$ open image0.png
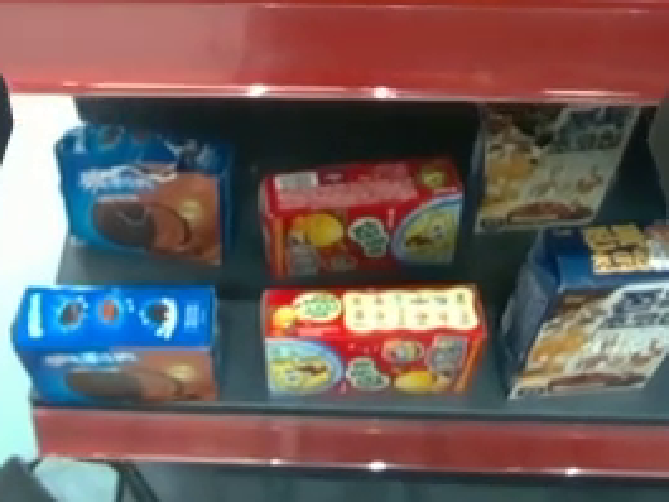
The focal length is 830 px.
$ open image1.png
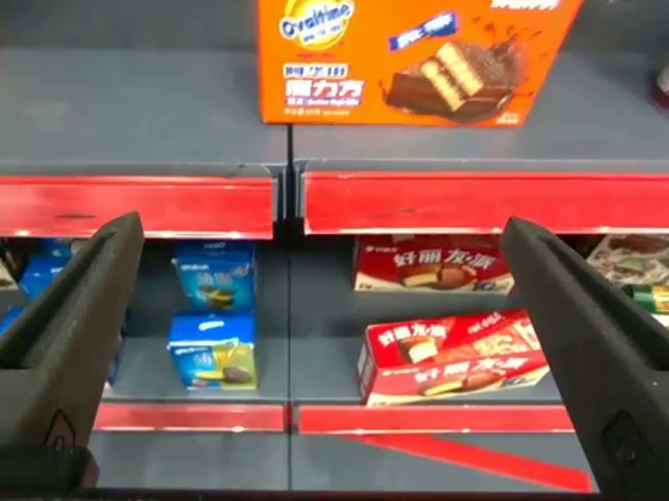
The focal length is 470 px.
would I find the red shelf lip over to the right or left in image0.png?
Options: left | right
left
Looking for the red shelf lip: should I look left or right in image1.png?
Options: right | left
left
